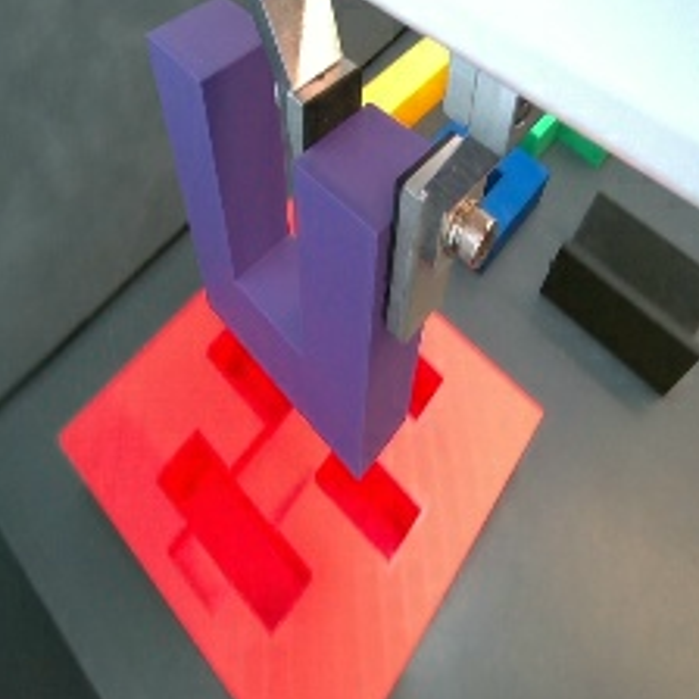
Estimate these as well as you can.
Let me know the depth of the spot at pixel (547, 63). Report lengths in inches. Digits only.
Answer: 3
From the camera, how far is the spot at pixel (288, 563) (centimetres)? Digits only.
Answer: 32
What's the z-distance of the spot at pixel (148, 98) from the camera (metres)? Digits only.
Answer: 0.42
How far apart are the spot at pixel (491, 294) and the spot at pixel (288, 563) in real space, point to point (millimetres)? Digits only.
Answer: 251
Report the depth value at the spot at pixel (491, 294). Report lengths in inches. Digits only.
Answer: 17
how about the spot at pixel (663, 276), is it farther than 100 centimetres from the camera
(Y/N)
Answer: N
